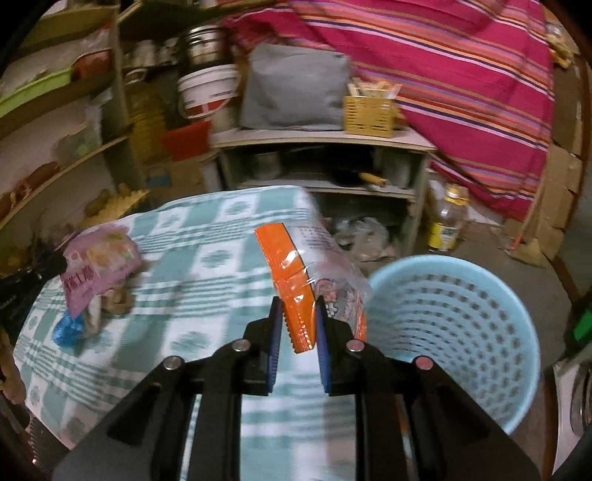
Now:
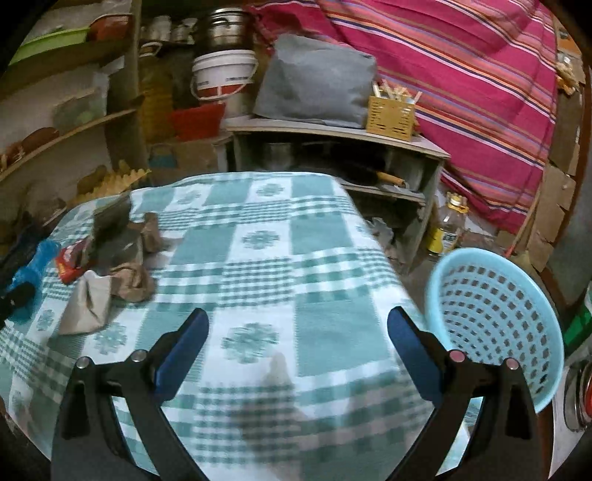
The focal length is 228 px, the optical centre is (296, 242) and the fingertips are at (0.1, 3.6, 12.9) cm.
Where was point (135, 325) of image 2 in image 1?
[118, 331]
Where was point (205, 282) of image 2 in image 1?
[167, 297]
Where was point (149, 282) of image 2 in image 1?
[128, 298]
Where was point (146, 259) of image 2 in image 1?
[128, 279]
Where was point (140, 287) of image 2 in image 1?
[121, 302]
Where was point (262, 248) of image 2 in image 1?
[215, 267]
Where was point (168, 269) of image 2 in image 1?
[144, 287]
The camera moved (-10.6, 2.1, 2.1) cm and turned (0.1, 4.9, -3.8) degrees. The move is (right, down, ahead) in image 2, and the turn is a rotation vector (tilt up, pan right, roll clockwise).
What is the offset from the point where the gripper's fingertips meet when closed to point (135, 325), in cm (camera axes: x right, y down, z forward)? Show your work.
Same point in image 1: (118, 331)
Lens distortion: too large to triangulate
Estimated depth ≈ 18.4 cm
Right of the camera ≈ -17.0 cm
Down from the camera ≈ 8.7 cm
From the fingertips = (right, down, depth) − fingertips = (-17.0, 8.7, 18.4) − (0.1, 3.6, 12.9) = (-17.1, 5.1, 5.5) cm
Between the fingers? no
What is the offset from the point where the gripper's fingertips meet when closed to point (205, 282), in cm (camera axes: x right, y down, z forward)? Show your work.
Same point in image 1: (167, 297)
Lens distortion: too large to triangulate
Estimated depth ≈ 24.0 cm
Right of the camera ≈ -10.3 cm
Down from the camera ≈ 4.5 cm
From the fingertips = (right, down, depth) − fingertips = (-10.3, 4.5, 24.0) − (0.1, 3.6, 12.9) = (-10.4, 0.9, 11.1) cm
Between the fingers? no
